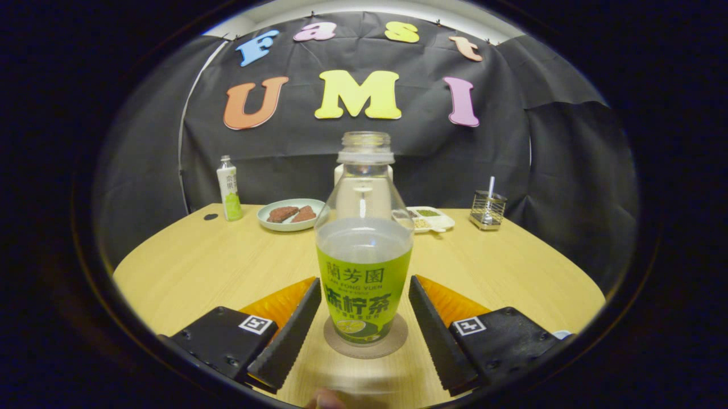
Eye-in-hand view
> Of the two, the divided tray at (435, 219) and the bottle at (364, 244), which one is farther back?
The divided tray is the farther one.
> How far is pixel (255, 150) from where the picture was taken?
Somewhere near 0.566 meters.
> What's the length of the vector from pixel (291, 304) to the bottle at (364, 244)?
Estimated: 0.069 meters.
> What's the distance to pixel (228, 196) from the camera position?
0.391 meters from the camera.
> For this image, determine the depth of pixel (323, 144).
I'd estimate 0.593 meters.
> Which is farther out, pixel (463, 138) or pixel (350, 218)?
That's pixel (463, 138).
